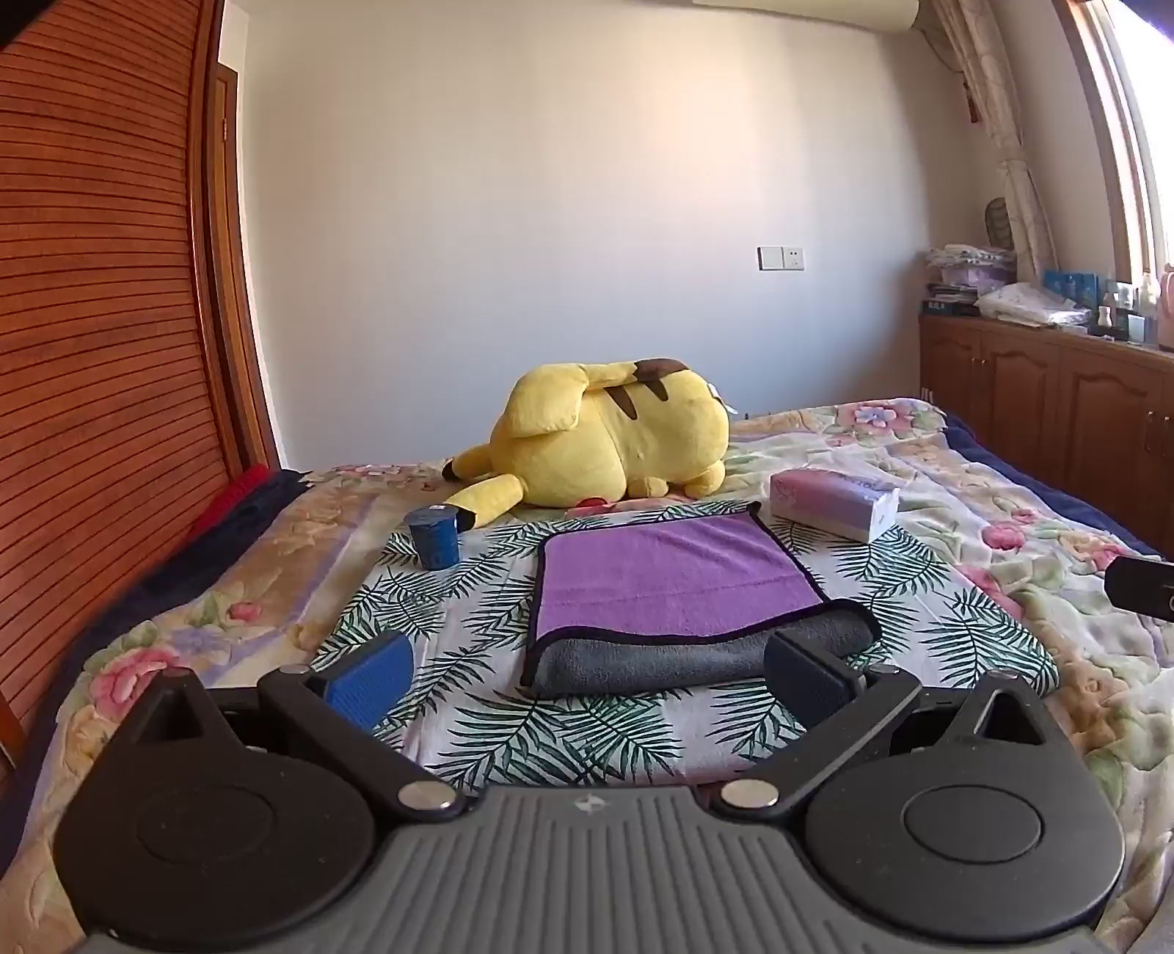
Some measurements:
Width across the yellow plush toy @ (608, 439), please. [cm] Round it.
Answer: That'd be about 21 cm.
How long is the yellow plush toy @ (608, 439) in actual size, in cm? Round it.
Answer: My estimate is 38 cm.
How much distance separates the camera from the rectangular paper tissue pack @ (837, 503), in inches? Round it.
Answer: Looks like 24 in.
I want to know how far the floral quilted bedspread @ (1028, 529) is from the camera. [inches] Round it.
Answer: Close to 23 in.
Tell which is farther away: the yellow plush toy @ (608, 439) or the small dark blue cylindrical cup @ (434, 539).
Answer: The more distant is the yellow plush toy.
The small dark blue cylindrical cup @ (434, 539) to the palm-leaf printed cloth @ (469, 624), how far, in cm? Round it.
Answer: Close to 15 cm.
